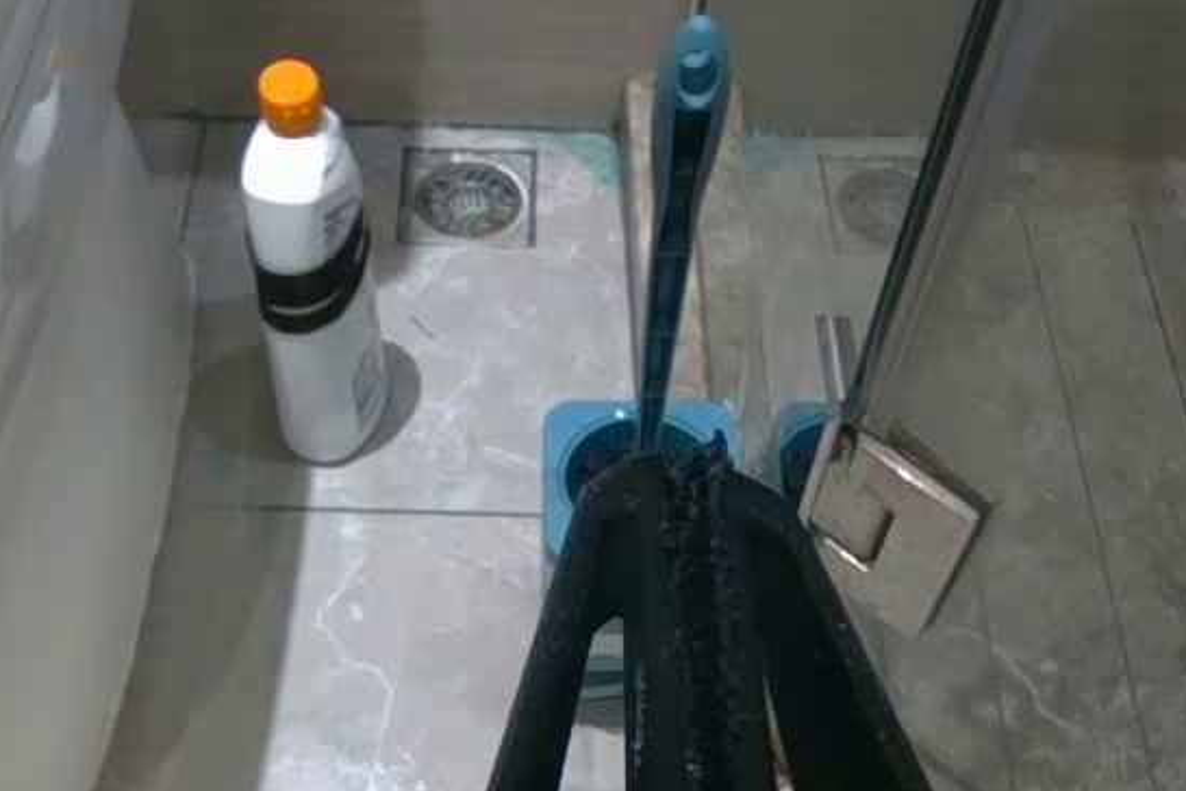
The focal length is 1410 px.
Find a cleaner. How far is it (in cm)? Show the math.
Location: (307, 266)
Edge pixels: (253, 268), (370, 253)
Size in pixels = √((370 − 253)² + (268 − 253)²) = 118 px
True size ≈ 6.0 cm
Distance = focal length × true size ÷ size in pixels = 1410 × 6.0 ÷ 118 = 71.7 cm
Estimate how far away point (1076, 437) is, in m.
0.419
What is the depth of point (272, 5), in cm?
89.7
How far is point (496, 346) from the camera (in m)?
0.875
